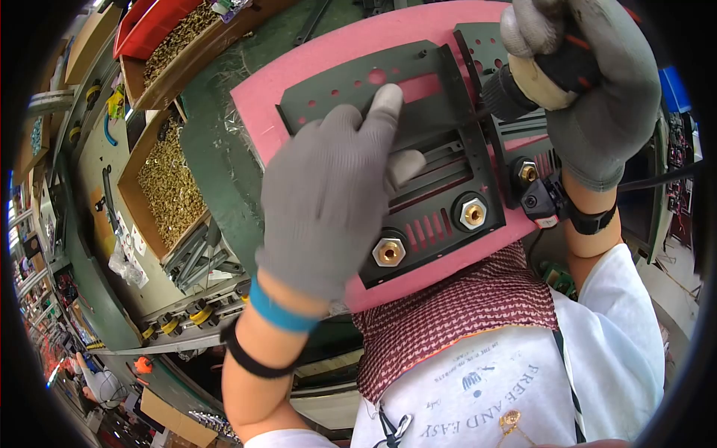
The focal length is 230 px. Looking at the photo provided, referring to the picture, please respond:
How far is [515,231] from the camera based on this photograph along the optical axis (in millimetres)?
232

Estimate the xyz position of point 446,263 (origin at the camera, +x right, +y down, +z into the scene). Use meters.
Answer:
(0.098, 0.046, 0.242)

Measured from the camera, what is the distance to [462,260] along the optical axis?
0.241 m

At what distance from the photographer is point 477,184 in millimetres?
195

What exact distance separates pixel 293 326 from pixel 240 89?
208 millimetres

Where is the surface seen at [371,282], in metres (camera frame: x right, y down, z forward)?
(0.012, 0.055, 0.207)

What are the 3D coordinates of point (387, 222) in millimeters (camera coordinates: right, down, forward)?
(26, -1, 202)

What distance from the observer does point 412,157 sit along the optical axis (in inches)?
6.18

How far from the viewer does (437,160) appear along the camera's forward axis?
0.652ft

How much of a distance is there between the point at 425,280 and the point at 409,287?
0.019 m

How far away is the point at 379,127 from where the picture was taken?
124mm

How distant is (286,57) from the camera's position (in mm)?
160

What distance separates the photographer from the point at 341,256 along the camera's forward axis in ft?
0.417

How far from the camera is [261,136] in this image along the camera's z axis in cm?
18.6
